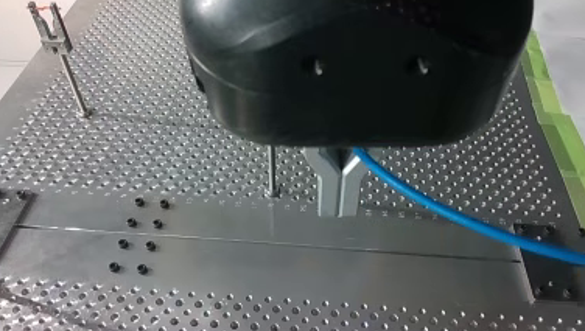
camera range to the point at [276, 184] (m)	0.585
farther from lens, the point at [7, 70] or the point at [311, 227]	point at [7, 70]
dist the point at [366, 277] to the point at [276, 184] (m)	0.160
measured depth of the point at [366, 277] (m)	0.510
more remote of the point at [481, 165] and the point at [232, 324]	point at [481, 165]
